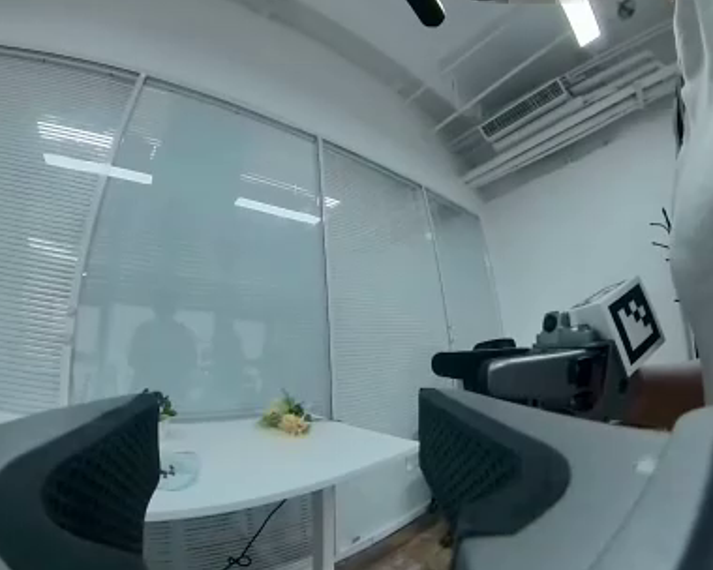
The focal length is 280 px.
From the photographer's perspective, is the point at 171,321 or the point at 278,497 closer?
the point at 278,497

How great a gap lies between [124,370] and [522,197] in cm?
357.2

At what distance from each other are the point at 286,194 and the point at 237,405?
40.53 inches

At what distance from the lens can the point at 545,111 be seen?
83.19 inches

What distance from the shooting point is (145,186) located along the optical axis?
35.11 inches

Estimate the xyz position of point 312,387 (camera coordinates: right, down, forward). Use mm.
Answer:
(-191, 471, 1253)

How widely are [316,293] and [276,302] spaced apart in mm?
222

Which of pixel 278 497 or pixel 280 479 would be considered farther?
pixel 280 479

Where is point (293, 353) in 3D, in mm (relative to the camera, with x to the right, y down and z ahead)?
(-273, 310, 1224)

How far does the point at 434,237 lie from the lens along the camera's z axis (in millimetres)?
2260

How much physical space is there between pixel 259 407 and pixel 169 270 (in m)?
0.661

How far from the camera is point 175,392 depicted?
862 millimetres

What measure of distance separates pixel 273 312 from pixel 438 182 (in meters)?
2.073

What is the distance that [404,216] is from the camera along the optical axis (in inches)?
80.46

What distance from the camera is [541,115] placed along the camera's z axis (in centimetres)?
216.3

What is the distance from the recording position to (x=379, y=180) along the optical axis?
1.956 metres

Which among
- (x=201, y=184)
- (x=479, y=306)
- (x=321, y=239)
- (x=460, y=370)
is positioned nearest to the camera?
(x=460, y=370)

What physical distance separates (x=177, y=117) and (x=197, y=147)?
20.0 centimetres

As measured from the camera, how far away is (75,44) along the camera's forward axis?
640 millimetres

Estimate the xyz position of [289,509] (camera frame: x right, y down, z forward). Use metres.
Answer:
(-0.230, 0.918, 0.976)

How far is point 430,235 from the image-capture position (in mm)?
2225

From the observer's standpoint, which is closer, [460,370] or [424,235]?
[460,370]

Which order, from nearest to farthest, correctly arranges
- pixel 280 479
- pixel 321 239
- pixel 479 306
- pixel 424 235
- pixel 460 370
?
pixel 460 370, pixel 280 479, pixel 321 239, pixel 424 235, pixel 479 306
